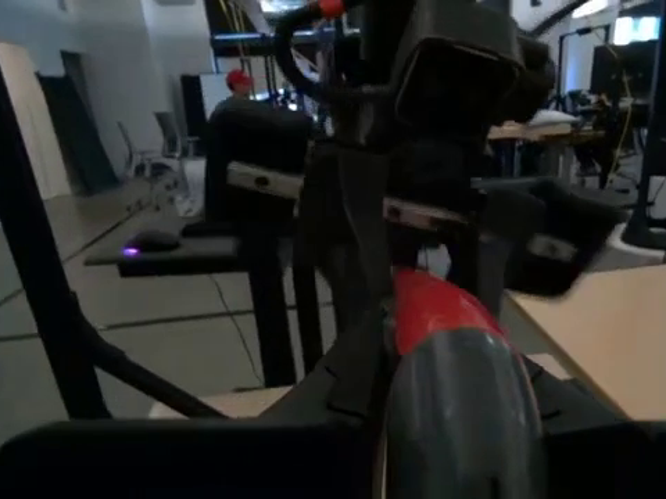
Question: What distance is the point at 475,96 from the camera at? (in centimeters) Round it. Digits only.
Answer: 19

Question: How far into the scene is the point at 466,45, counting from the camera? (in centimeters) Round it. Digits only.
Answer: 17

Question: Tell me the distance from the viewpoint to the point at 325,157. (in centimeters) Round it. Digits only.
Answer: 19

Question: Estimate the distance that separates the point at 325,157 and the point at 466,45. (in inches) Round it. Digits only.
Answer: 3

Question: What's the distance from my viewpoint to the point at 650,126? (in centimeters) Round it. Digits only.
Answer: 142

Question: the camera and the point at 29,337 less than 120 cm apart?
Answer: nope

